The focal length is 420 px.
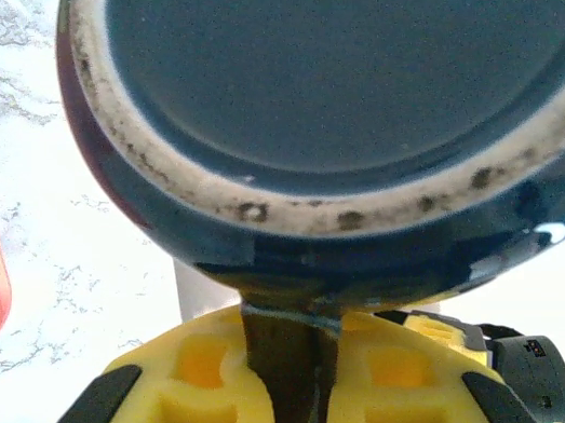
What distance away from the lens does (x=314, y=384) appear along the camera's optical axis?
0.236ft

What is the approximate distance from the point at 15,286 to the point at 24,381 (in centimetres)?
7.9

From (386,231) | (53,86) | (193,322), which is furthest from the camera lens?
(53,86)

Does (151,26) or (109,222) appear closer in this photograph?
(151,26)

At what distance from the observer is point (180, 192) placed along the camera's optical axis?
53 mm

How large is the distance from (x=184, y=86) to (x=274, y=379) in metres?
0.05

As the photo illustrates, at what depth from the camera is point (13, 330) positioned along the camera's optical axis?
0.36m

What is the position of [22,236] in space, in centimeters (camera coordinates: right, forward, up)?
(-22.8, 37.8, -2.2)

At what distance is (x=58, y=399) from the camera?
395 mm

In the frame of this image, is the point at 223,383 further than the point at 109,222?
No

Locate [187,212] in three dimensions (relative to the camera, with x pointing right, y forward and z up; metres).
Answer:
(-0.012, 0.053, 0.000)

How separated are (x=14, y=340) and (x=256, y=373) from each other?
37.4 cm

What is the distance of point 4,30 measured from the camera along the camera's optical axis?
38.7 cm

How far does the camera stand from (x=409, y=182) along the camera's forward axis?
49mm

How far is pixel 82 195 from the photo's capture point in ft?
1.52

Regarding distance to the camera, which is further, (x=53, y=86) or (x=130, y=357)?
(x=53, y=86)

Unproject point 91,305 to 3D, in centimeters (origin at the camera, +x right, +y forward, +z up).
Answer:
(-19.9, 45.2, -9.8)

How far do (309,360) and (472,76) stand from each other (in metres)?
0.05

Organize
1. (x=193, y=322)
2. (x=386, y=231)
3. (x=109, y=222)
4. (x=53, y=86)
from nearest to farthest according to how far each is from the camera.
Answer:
1. (x=386, y=231)
2. (x=193, y=322)
3. (x=53, y=86)
4. (x=109, y=222)

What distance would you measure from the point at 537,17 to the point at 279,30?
0.03 meters

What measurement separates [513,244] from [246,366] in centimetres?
4.3

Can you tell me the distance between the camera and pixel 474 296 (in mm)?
591

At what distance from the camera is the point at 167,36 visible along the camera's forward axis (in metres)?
0.06
